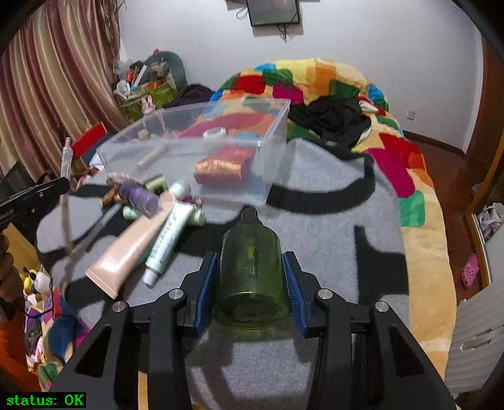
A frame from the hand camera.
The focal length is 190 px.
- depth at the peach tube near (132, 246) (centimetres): 14.5
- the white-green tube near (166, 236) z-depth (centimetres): 15.4
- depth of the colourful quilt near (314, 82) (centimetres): 67.8
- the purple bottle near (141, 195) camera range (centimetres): 17.1
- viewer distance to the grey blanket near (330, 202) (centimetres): 19.1
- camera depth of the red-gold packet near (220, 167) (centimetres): 18.1
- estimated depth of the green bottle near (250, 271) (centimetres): 9.1
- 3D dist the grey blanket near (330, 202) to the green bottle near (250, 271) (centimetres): 13.7
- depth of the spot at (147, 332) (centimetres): 6.1
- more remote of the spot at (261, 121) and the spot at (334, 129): spot at (334, 129)
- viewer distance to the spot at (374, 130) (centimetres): 49.7
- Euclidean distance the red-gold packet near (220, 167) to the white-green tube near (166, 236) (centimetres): 8.1
